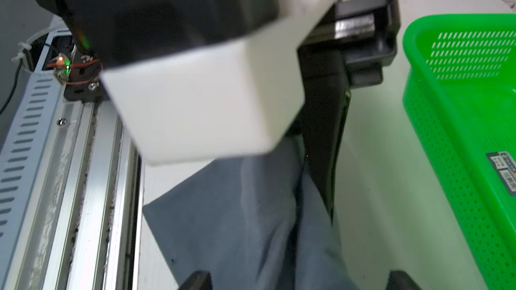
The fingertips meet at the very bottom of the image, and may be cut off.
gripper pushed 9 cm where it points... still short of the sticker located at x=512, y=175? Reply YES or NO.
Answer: YES
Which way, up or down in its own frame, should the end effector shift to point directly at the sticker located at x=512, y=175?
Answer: down
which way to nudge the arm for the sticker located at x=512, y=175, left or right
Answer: right
